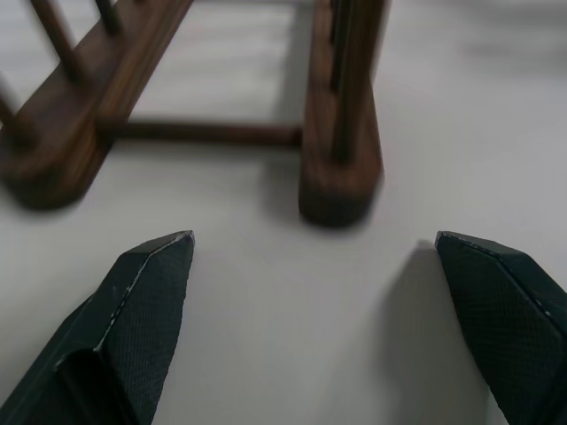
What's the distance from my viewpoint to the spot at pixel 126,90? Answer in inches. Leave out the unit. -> 5.3
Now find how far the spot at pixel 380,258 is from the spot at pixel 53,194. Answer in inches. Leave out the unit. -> 4.0
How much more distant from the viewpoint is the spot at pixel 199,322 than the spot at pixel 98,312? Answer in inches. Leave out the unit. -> 1.1
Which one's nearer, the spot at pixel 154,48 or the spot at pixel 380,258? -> spot at pixel 380,258
